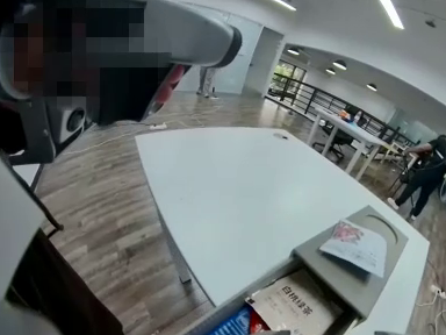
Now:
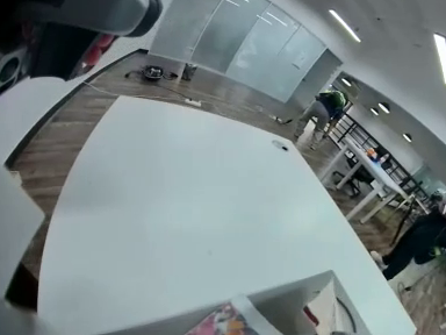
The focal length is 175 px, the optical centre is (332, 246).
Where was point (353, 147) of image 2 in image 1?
[325, 114]
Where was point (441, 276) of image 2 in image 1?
[443, 212]
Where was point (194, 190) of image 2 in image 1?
[257, 184]
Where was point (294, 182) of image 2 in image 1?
[307, 161]
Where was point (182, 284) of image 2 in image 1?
[291, 236]
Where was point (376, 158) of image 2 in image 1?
[351, 119]
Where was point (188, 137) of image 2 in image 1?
[221, 151]
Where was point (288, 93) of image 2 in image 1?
[240, 83]
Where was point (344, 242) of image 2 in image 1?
[360, 194]
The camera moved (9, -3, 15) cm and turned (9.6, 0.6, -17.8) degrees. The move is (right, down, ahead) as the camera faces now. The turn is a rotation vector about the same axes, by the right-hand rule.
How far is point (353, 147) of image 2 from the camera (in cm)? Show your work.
Same point in image 1: (325, 114)
Lens distortion: too large to triangulate
Estimated depth ~ 198.9 cm
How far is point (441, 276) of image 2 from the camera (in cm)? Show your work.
Same point in image 1: (443, 212)
Lens distortion: too large to triangulate
Estimated depth ~ 410.0 cm
